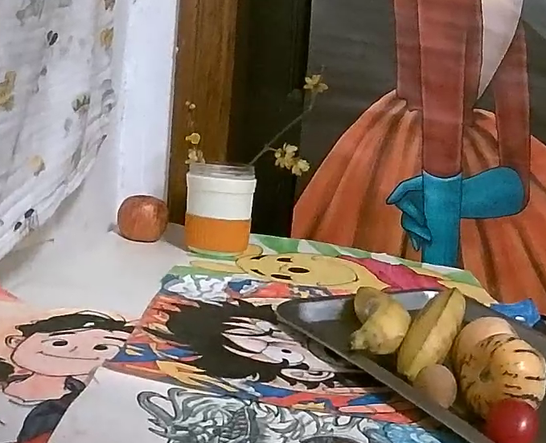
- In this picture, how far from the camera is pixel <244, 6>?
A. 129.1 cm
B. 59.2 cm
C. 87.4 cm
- C.
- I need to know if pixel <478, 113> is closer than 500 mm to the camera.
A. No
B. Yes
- A.
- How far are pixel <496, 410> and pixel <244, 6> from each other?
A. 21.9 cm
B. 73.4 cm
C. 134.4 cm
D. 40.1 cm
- B.
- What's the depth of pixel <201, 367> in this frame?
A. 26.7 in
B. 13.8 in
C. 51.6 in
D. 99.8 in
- B.
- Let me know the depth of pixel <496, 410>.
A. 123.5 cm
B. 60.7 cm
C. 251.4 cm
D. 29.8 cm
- D.
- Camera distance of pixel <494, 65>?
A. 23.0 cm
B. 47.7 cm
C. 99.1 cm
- C.
